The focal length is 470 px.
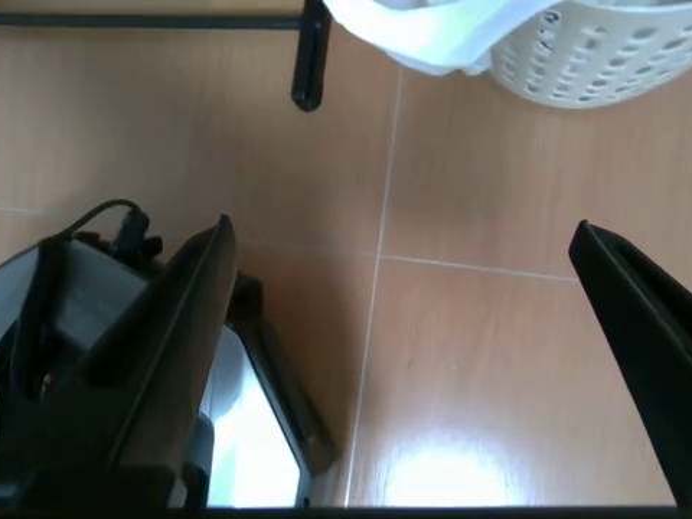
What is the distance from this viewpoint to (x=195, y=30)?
77.8 cm

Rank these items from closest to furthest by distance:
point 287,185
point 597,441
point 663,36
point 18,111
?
point 663,36, point 597,441, point 287,185, point 18,111

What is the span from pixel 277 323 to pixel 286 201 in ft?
0.623

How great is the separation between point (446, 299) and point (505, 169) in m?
0.199

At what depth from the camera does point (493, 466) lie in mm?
643

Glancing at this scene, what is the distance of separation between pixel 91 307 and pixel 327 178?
0.358 m

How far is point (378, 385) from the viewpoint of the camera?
0.689 meters

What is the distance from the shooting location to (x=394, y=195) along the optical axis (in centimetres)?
68.3

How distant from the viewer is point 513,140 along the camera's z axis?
25.07 inches

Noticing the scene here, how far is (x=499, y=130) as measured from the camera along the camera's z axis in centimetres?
64.2

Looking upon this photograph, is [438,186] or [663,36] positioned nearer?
[663,36]

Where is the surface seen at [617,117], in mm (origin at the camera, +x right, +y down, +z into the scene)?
(361, -189, 600)

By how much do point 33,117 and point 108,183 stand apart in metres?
0.207

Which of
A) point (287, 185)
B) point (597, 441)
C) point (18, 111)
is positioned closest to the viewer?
point (597, 441)

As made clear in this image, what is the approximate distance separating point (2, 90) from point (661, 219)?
111.6cm

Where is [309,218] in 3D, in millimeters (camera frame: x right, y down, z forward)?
(-55, -63, 719)

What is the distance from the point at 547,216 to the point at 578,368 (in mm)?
209

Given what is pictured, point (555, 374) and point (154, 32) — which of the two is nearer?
point (555, 374)

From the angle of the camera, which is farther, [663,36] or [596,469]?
[596,469]

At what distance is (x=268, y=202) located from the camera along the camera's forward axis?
73.8 centimetres

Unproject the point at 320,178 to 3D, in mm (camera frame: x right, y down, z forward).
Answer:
(-37, -124, 715)

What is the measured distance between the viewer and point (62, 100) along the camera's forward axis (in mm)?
850

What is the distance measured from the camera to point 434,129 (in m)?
0.668
